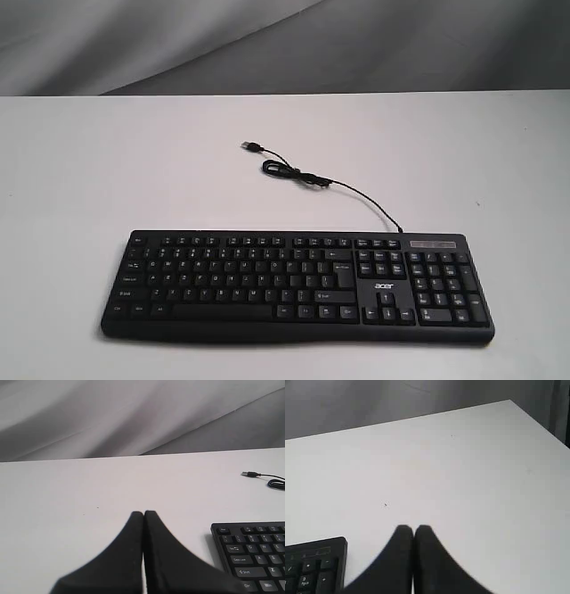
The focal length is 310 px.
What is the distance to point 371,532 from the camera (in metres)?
0.387

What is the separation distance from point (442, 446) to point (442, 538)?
0.228 metres

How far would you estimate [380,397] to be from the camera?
0.863 meters

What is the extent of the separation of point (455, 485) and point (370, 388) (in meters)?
0.518

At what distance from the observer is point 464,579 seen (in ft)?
0.252

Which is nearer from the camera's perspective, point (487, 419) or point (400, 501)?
point (400, 501)

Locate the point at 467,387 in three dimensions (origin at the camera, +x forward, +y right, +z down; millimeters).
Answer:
(887, 114, -287)

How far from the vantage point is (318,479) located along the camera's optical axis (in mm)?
504

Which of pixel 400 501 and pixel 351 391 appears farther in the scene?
pixel 351 391

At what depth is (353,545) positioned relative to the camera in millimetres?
372

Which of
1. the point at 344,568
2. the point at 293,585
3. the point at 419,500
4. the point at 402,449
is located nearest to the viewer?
the point at 293,585

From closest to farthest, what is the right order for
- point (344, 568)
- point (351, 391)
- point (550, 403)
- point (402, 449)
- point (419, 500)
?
point (344, 568), point (419, 500), point (402, 449), point (351, 391), point (550, 403)

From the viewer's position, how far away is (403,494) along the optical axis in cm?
44.6

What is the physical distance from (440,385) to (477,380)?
4.19 inches

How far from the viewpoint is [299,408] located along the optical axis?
0.840 meters

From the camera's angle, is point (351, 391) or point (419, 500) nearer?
point (419, 500)

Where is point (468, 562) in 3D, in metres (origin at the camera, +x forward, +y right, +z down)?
(0.335, 0.043, 0.081)

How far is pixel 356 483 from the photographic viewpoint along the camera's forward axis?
482 millimetres

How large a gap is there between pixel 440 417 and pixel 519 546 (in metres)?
0.385

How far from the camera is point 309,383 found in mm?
806

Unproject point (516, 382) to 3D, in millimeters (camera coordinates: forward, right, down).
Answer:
(906, 258, -303)

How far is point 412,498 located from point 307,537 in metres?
0.148

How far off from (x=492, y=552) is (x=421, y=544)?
26.0cm
